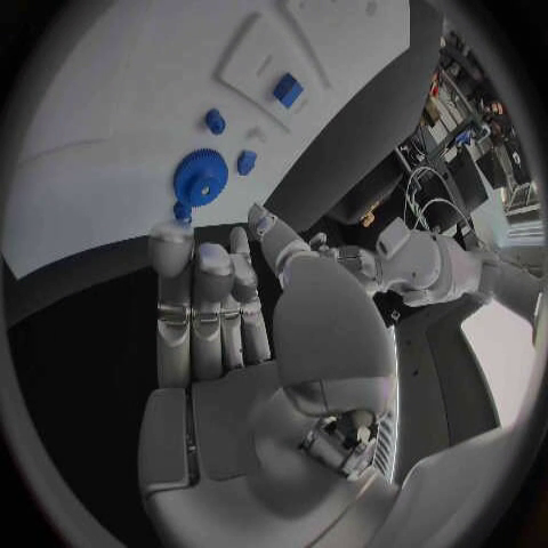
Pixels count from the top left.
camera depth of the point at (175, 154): 0.118 metres
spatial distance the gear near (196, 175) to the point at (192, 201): 0.025 metres
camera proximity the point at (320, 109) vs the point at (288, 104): the point at (288, 104)
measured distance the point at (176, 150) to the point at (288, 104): 0.112 metres
